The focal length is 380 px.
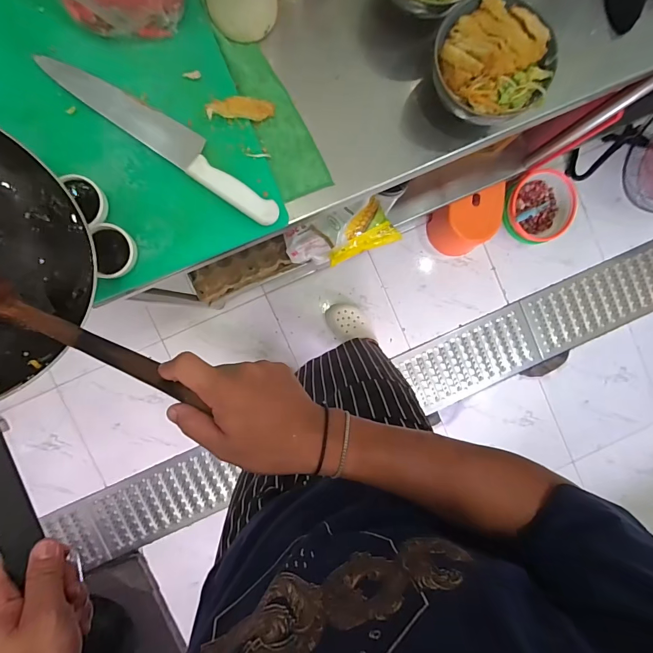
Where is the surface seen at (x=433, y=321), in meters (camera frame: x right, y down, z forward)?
(0.380, -0.019, 1.347)

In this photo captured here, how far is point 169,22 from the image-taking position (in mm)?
487

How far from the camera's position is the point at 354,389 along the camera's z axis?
690 mm

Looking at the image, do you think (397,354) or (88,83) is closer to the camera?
(88,83)

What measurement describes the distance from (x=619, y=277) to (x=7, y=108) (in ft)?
5.57

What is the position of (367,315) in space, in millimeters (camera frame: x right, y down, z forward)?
(144, -37, 1332)

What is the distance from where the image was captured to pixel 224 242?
52.2 cm

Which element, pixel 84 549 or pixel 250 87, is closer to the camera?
pixel 250 87

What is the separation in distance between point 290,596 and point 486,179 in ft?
3.87

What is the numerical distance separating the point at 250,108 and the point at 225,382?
39.6 centimetres

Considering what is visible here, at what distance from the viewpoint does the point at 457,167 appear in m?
1.11

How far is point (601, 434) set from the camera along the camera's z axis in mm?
1360

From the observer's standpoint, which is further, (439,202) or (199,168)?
(439,202)

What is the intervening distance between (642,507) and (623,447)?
0.878 feet

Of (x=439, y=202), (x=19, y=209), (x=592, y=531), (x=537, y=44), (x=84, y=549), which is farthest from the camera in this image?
(x=84, y=549)

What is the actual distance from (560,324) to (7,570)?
1.53 meters

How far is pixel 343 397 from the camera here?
0.67m

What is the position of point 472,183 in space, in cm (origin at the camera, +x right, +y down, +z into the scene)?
(43.8, -43.0, 113.1)

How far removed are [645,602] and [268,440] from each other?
0.26 meters

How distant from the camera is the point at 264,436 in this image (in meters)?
0.29

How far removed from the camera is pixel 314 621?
24.2cm

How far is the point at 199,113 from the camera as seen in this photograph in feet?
1.65

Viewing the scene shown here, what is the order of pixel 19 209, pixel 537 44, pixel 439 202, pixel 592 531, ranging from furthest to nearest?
pixel 439 202 > pixel 537 44 > pixel 19 209 > pixel 592 531
